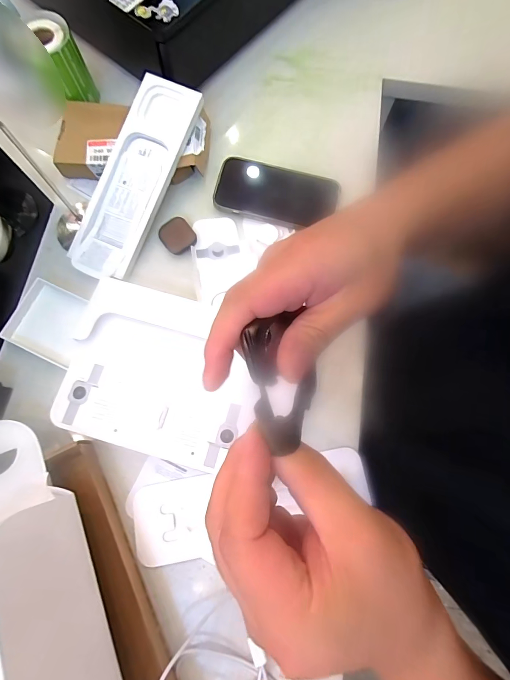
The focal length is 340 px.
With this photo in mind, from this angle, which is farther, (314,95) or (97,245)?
(314,95)

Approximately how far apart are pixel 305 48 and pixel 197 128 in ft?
0.699

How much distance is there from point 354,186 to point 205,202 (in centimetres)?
18.1

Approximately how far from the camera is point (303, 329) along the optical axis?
6.94 inches

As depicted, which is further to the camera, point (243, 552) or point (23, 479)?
point (23, 479)

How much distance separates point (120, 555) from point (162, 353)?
0.615 ft

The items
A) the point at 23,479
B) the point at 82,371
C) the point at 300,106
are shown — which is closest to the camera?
the point at 23,479

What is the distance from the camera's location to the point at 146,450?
328mm

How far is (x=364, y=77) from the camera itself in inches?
17.72

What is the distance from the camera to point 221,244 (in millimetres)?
394

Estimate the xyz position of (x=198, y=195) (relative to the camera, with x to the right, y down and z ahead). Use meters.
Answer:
(-0.067, -0.171, 0.405)

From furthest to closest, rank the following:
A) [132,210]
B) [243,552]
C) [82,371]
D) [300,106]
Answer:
[300,106]
[132,210]
[82,371]
[243,552]

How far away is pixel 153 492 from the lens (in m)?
0.332

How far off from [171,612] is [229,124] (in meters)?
0.533

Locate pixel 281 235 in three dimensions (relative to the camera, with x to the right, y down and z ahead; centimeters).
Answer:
(3.1, -12.3, 39.9)

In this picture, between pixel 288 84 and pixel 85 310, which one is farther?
pixel 288 84

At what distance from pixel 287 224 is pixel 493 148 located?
8.02 inches

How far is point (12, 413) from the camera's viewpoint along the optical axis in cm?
34.4

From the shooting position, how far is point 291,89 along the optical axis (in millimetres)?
446

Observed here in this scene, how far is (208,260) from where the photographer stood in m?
0.388

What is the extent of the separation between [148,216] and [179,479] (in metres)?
0.287

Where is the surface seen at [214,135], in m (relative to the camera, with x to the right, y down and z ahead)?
(-0.049, -0.248, 0.413)

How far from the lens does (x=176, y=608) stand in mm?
319
